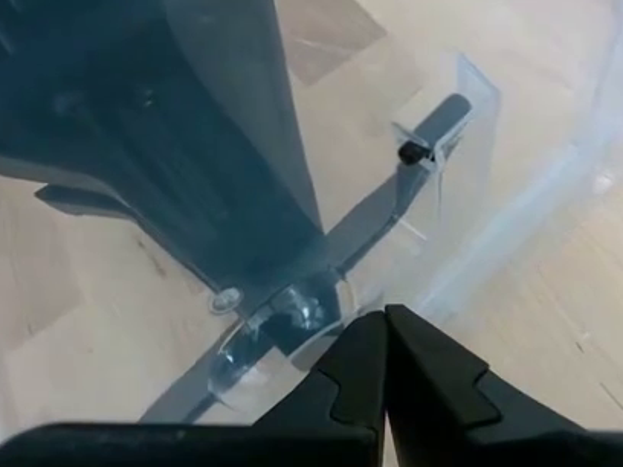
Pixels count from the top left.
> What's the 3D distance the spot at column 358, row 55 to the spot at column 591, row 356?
Looks like 16.1 cm.
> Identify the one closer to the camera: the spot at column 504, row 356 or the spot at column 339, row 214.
The spot at column 504, row 356 is nearer the lens.
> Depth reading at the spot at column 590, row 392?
I'd say 15.2 cm.
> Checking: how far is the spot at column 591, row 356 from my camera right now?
Estimated at 15.6 cm.
